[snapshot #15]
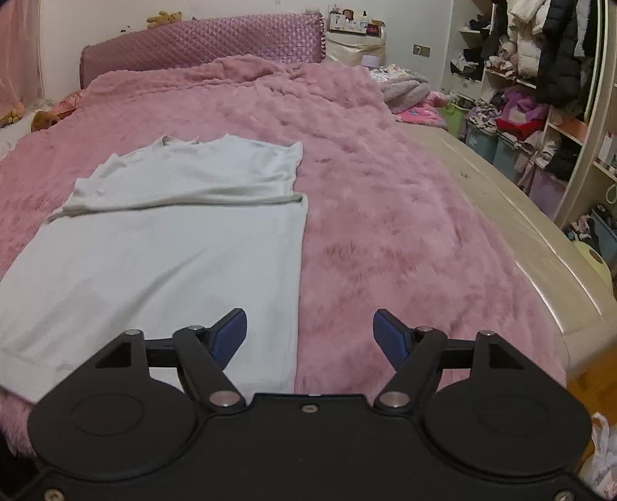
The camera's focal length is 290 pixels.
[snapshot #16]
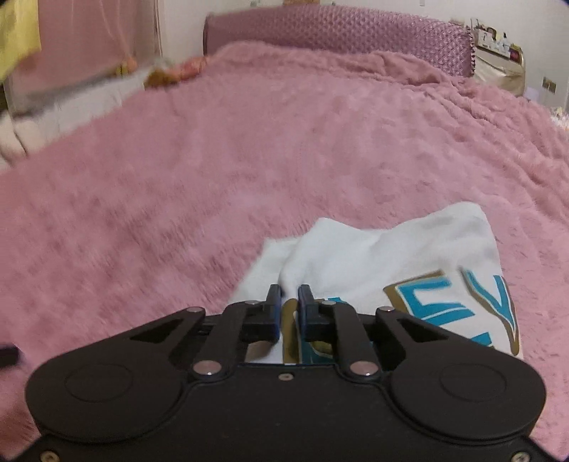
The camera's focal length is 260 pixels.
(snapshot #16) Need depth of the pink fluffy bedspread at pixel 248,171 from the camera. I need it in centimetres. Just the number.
37
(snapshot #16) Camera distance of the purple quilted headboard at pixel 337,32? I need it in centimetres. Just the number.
137
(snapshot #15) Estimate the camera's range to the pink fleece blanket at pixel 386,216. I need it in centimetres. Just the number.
35
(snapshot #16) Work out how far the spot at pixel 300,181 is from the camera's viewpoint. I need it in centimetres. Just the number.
35
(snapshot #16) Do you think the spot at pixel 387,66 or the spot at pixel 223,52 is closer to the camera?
spot at pixel 387,66
